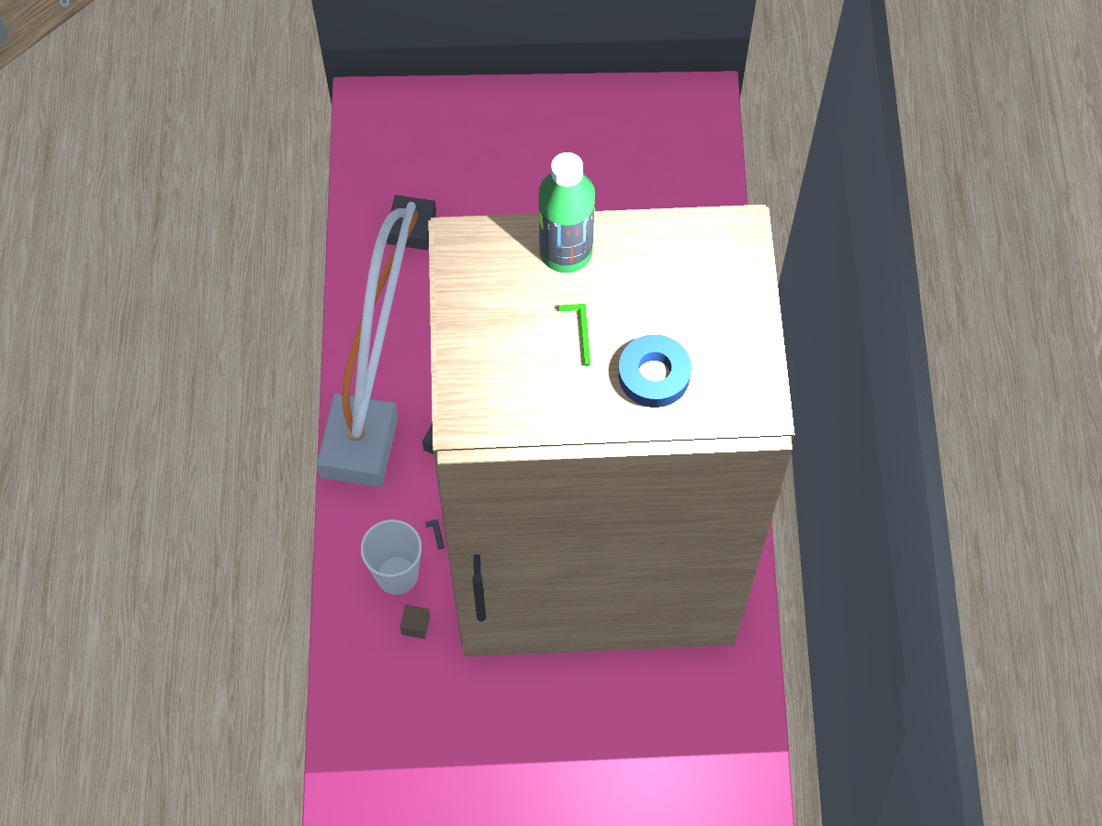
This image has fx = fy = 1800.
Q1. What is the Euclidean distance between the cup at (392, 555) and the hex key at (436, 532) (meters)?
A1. 0.06 metres.

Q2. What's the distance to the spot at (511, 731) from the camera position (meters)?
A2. 2.24 metres.

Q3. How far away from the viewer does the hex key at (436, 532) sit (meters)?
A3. 2.35 metres.

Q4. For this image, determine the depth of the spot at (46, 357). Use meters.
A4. 3.24 metres.

